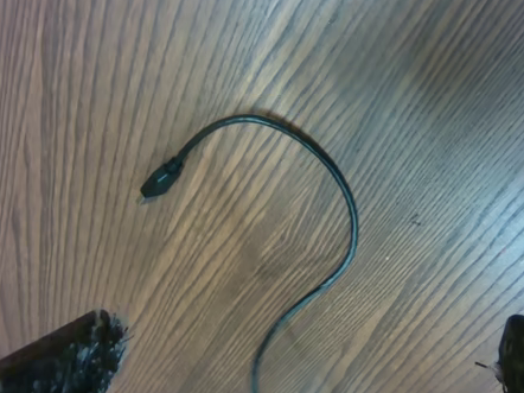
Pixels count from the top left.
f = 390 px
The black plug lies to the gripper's left.
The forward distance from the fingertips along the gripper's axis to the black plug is 17.4 centimeters.
